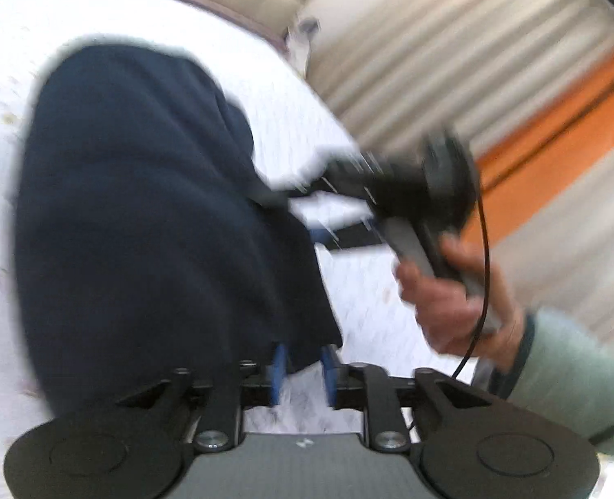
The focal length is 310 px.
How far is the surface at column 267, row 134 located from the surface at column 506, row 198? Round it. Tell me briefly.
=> Around 112 cm, point to point.
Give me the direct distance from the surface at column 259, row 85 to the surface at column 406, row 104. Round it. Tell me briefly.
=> roughly 102 cm
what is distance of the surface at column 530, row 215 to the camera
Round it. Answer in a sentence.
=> It's 108 cm away.
